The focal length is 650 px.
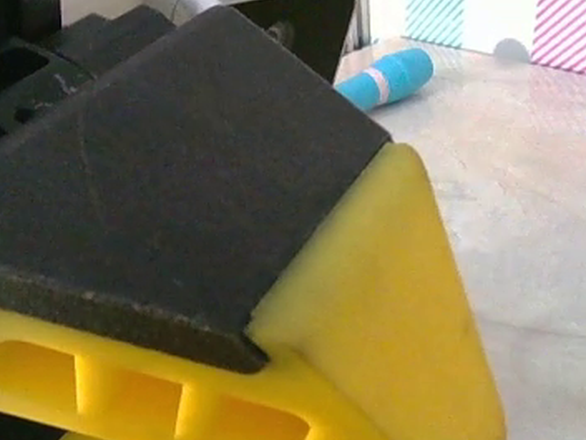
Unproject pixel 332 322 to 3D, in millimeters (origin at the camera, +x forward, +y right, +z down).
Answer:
(56, 3, 9)

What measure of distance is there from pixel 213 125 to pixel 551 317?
14.27 inches

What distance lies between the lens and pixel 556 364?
0.361m

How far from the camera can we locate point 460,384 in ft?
0.231

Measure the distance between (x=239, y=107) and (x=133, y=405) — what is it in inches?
1.34

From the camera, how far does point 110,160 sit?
6.2 cm

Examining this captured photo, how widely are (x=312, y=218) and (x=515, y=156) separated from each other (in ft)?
1.708

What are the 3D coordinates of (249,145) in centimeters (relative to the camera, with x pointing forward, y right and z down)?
(6.9, -0.5, -0.8)

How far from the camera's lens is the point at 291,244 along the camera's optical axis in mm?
61

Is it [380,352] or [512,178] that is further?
[512,178]

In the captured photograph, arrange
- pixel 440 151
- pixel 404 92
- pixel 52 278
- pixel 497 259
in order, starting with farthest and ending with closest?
1. pixel 404 92
2. pixel 440 151
3. pixel 497 259
4. pixel 52 278

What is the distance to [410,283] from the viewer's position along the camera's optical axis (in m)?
0.066

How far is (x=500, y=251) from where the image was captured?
0.450 metres

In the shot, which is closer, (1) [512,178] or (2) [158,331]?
(2) [158,331]

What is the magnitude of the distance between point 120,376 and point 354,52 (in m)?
0.799

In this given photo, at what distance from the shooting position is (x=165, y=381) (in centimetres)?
5.9

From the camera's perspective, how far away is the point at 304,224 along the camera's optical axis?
6.3 cm

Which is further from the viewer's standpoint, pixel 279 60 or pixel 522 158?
pixel 522 158

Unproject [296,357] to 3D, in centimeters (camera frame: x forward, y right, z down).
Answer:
(5.3, 0.0, 1.1)

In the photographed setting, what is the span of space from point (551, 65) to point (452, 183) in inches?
10.03

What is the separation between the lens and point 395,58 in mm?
658

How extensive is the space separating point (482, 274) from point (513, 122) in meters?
0.222

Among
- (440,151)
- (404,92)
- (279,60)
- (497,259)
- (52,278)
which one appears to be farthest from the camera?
(404,92)
